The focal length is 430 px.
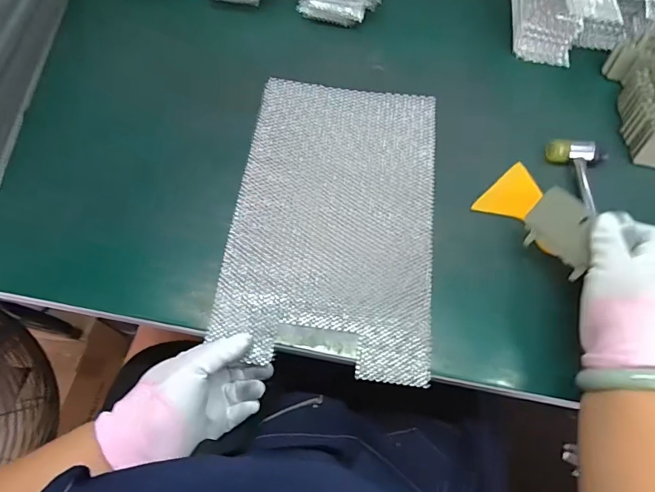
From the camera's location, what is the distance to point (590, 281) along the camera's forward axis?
34.7 cm

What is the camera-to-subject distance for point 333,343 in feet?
1.29

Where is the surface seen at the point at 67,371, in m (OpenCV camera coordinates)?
(-0.528, 0.255, 0.875)

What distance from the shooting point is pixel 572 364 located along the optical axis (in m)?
0.37

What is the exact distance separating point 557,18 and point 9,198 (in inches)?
26.35

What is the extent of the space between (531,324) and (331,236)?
8.14 inches

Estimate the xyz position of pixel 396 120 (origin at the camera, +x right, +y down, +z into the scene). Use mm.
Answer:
(81, -147, 504)

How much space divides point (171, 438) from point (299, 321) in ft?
0.46

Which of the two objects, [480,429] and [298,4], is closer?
[480,429]

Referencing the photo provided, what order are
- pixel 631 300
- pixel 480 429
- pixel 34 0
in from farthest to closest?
1. pixel 34 0
2. pixel 480 429
3. pixel 631 300

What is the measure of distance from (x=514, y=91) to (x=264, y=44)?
332 millimetres

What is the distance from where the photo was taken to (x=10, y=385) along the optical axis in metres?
0.71

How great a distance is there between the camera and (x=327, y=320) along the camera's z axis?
0.40 m

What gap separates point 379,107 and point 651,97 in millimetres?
300

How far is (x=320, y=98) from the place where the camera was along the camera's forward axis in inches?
20.43

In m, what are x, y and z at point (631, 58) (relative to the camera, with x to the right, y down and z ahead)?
(0.369, -0.227, 0.523)

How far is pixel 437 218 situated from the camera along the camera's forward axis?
0.46 meters

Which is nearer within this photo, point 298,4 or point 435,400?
point 435,400

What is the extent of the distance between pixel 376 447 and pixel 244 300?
0.18m

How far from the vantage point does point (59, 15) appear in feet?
1.83

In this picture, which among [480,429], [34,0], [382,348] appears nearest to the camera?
[382,348]

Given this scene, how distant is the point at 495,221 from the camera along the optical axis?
45.4 cm

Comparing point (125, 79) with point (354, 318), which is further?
point (125, 79)
